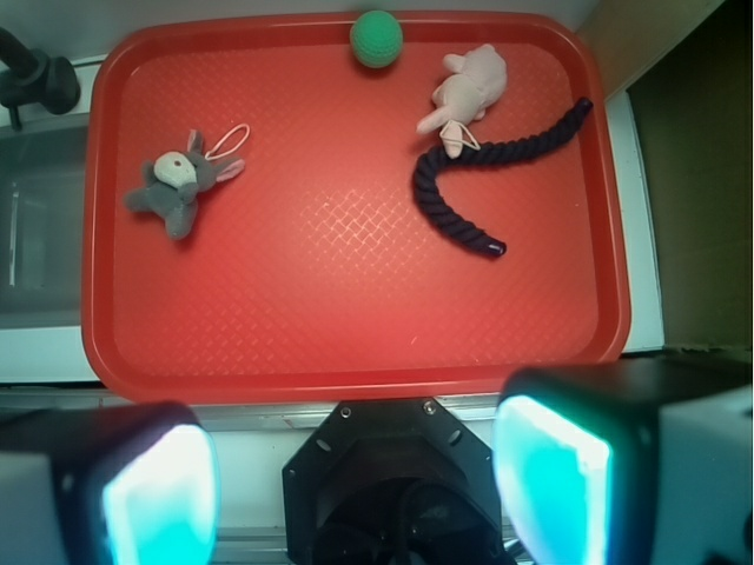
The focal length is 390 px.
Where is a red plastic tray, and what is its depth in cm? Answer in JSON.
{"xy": [354, 352], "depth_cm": 29.2}
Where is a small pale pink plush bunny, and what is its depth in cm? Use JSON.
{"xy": [469, 88], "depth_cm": 27.8}
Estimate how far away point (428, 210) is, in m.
0.291
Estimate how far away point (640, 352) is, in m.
0.301
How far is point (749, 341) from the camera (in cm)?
22.8
